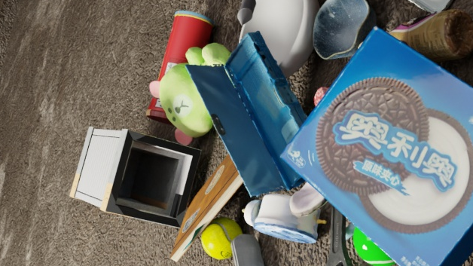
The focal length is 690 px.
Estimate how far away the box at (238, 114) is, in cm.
100.0
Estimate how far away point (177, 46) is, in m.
1.30
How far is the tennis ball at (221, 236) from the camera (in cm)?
108.8
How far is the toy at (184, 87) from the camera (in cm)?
123.7
